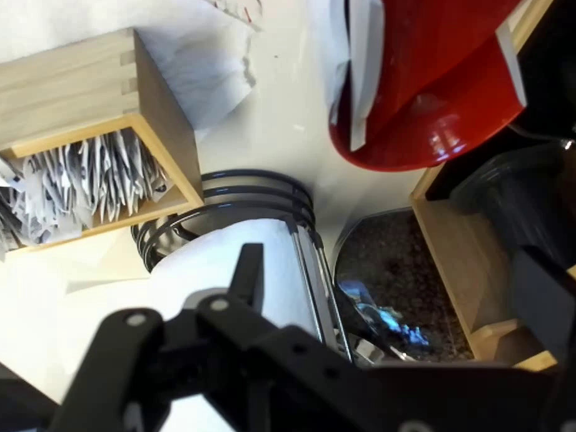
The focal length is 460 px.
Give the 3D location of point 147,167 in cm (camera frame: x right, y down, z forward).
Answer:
(-7.7, -2.7, 25.6)

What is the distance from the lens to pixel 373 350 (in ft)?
1.558

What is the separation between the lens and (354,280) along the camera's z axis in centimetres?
46.2

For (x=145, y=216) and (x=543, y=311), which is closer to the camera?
(x=543, y=311)

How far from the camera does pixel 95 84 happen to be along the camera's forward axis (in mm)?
225

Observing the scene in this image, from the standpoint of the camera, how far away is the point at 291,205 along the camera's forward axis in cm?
38.6

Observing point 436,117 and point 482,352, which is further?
point 482,352

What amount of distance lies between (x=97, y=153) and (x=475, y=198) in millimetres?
317

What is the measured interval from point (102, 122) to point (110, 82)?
2.4cm

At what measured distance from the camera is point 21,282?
0.448 meters

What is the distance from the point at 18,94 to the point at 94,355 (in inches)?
7.36

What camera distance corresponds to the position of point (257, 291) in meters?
0.135

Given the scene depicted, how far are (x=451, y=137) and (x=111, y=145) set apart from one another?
0.166m

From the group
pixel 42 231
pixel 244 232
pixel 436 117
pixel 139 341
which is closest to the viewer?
pixel 139 341

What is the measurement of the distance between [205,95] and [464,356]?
1.093ft

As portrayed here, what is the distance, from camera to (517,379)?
91 mm

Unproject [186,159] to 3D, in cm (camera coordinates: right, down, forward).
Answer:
(-6.0, -3.3, 27.4)

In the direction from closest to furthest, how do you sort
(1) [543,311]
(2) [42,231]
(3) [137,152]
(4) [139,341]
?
(4) [139,341] < (1) [543,311] < (3) [137,152] < (2) [42,231]

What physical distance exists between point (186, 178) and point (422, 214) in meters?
0.264

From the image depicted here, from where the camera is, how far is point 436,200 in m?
0.454

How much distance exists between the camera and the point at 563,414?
7.1 centimetres

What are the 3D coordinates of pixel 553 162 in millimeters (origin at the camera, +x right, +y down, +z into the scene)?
(219, -44, 374)
